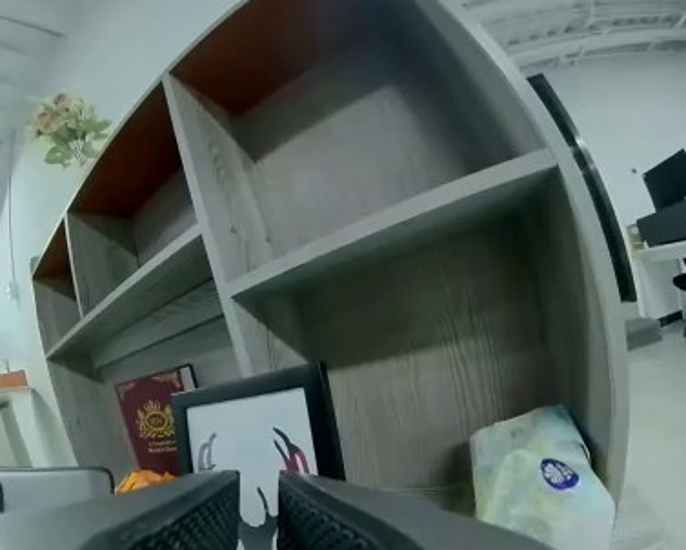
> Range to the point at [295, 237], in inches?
13 inches
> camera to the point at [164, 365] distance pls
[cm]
41 centimetres
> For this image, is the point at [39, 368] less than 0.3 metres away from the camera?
no
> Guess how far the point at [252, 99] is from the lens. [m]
0.36 metres
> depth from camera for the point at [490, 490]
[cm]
15 centimetres
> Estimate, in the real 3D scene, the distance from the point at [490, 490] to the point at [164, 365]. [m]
0.51 metres
